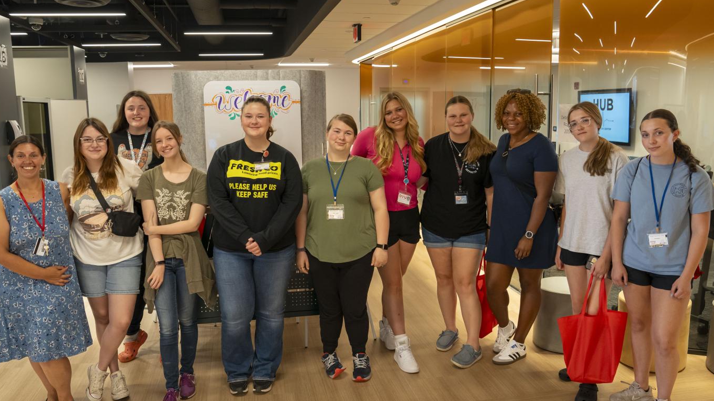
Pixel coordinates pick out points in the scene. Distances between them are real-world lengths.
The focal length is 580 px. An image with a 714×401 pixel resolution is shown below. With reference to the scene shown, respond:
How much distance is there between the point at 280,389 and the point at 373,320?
130 centimetres

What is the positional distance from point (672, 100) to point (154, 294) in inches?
137

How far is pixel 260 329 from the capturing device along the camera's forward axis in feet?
10.9

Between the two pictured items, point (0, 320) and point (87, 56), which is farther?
point (87, 56)

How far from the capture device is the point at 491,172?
3.48m

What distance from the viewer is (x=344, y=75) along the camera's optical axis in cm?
1885

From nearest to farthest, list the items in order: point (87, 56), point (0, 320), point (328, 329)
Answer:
point (0, 320), point (328, 329), point (87, 56)

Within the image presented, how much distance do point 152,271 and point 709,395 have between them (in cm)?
315

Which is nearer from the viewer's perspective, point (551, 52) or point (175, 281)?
point (175, 281)

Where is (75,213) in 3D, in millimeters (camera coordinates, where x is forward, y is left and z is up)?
(2940, 1439, -67)

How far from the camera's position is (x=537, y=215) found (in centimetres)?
337

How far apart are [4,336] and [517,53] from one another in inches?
176

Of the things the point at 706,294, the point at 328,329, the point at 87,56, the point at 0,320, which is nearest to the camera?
the point at 0,320

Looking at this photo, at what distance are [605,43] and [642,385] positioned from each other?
248cm

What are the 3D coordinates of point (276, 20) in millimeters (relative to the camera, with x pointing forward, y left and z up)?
(11560, 1612, 3584)

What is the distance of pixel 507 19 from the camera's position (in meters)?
5.37

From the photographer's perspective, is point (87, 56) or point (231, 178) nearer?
point (231, 178)

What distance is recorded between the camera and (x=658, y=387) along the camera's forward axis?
294 cm

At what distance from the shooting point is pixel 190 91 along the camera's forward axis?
4.35 metres

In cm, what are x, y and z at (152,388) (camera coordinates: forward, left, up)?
(337, 121, -111)

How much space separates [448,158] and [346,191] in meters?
0.74

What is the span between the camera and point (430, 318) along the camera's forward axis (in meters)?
4.59

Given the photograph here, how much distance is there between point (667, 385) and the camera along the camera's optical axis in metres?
2.92
